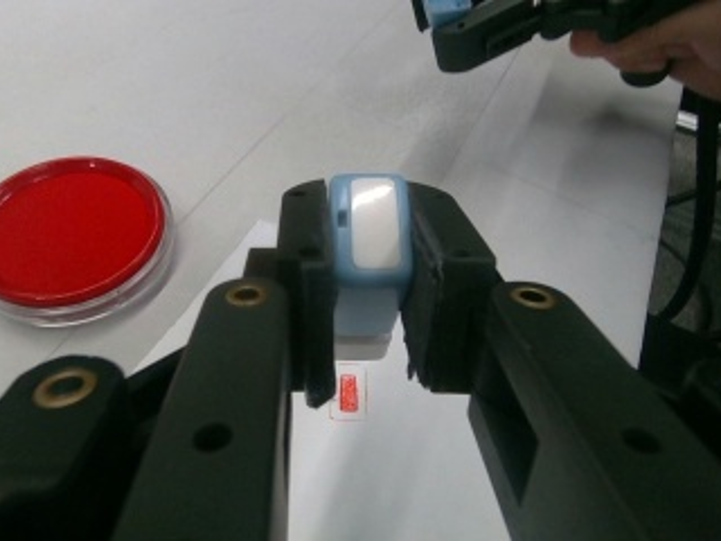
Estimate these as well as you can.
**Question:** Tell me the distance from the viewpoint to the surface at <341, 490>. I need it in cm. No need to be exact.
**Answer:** I'd say 16 cm.

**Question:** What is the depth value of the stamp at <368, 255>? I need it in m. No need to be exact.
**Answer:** The depth is 0.09 m.

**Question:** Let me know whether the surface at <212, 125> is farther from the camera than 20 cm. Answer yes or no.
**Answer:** yes

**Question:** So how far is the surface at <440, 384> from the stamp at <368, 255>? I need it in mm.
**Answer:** About 25 mm, straight-line.

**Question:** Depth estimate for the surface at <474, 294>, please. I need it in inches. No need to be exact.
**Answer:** Its depth is about 3 in.

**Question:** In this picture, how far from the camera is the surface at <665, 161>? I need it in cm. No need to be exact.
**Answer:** It's roughly 29 cm from the lens.

